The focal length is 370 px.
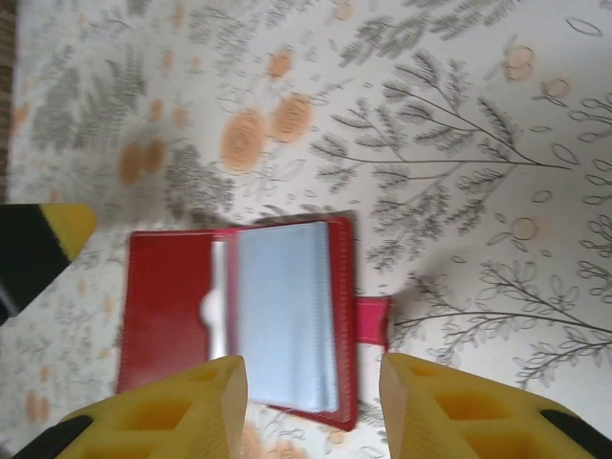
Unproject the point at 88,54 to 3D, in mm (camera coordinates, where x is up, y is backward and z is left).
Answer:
(193, -407, 243)

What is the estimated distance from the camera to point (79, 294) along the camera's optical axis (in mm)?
379

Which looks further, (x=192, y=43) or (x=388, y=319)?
(x=192, y=43)

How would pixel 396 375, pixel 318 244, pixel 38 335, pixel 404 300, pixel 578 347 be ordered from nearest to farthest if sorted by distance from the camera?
pixel 396 375 → pixel 578 347 → pixel 404 300 → pixel 318 244 → pixel 38 335

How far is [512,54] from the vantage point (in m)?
0.151

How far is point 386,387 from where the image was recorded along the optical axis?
0.087m

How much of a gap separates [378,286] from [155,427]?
12.6 cm

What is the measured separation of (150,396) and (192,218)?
0.700ft

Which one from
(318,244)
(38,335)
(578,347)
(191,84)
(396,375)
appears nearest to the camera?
(396,375)

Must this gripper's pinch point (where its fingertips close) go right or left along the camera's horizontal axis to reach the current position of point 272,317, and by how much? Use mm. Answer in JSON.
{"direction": "left", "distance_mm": 22}

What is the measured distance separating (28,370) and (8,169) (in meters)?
0.303

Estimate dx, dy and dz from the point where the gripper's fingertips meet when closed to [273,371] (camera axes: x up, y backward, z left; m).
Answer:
(-0.042, -0.111, 0.021)

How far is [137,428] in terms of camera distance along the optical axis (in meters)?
0.068

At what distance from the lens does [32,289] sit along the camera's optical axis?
19.2cm

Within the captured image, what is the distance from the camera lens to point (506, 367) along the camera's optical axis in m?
0.144

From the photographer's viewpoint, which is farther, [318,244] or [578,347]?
[318,244]

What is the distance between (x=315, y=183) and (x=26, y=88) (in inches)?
21.77

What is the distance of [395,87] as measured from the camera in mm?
182

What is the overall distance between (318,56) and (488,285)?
15.1 centimetres

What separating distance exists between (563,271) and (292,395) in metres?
0.138

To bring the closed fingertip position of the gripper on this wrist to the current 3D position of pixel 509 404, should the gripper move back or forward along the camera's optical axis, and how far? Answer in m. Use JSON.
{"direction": "back", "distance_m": 0.029}

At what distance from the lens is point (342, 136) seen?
199 millimetres

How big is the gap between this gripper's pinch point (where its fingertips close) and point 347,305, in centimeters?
9.2

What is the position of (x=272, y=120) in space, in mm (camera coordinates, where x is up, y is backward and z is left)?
(67, -231, 23)

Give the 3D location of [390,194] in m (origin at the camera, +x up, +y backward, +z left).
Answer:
(0.017, -0.180, -0.039)

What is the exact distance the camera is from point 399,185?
17.7 cm

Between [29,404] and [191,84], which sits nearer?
[191,84]
